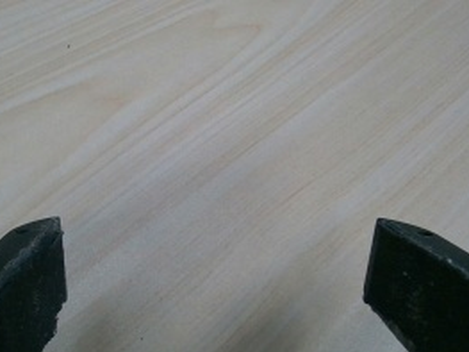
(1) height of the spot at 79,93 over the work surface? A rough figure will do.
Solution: Its height is 0 in.
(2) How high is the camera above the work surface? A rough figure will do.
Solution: The camera is at 5 in.
